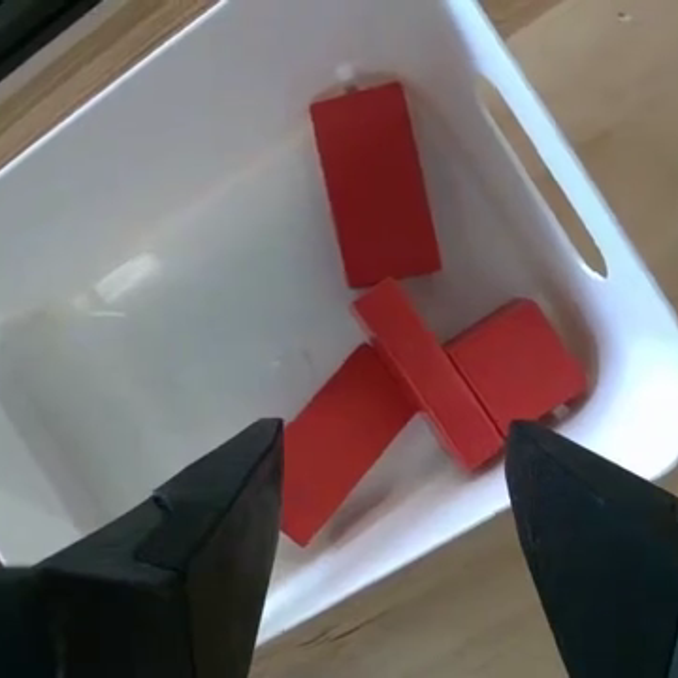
Please tell me the depth of the white bin at (628,358) as seen from the camera.
Answer:
16.2 centimeters
How far sideways must you move the gripper to be aligned with the white bin at (628,358)?
Answer:
6.4 centimeters right
